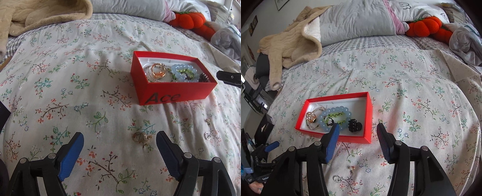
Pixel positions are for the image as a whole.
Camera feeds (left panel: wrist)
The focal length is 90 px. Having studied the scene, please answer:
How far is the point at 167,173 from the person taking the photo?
0.124m

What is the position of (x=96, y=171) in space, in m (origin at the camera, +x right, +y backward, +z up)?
(-0.031, -0.120, -0.089)

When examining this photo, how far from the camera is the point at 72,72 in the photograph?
0.721 feet

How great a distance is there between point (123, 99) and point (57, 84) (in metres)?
0.135

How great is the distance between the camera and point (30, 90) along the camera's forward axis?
0.576 feet

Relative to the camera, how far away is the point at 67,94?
0.183 metres

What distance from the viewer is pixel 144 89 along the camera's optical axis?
167mm

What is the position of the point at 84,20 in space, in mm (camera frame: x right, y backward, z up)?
(-146, -344, 324)

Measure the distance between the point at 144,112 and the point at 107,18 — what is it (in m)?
0.454

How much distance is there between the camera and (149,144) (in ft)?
0.502

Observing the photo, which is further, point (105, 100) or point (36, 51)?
point (36, 51)

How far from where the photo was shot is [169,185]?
4.35 inches

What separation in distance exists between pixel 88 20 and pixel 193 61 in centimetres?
40.7

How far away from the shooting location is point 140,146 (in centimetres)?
15.0

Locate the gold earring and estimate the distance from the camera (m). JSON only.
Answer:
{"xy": [144, 139], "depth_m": 0.157}

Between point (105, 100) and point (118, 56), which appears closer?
point (105, 100)

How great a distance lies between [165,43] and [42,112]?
0.488 m

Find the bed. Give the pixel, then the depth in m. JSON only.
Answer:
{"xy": [75, 75], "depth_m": 0.214}

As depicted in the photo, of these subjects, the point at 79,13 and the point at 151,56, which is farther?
the point at 79,13
